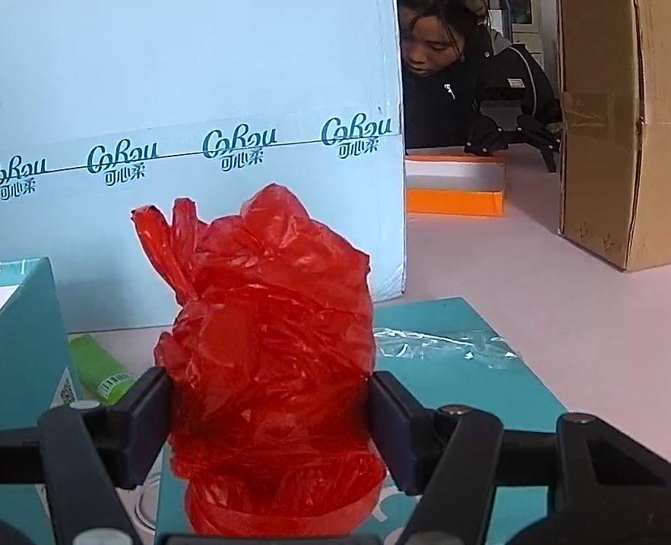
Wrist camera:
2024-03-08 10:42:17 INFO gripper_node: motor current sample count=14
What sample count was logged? 14 samples
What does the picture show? A gripper's black jaws are on either side of a crumpled red plastic bag on a table with several boxes.
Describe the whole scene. A crumpled red plastic bag sits between two black gripper jaws, with teal boxes and a green tube nearby. A large pale blue carton with repeated blue lettering stands behind it, and a brown cardboard box stands to the right. In the background, a person in dark clothing is looking down near an open orange box.
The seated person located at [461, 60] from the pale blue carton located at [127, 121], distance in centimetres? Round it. ~72cm
